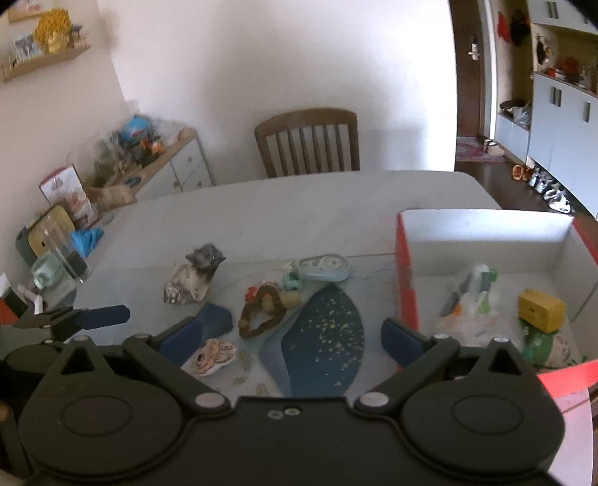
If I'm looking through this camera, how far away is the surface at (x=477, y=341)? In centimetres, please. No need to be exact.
22 cm
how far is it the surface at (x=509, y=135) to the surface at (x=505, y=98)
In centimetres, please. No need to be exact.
40 cm
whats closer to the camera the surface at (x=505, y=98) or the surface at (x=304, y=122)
the surface at (x=304, y=122)
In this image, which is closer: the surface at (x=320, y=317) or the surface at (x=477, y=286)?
the surface at (x=477, y=286)
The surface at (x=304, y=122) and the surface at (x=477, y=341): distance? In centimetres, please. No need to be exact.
101 cm
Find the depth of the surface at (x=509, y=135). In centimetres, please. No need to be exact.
174 cm
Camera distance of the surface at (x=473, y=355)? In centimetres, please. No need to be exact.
7 cm
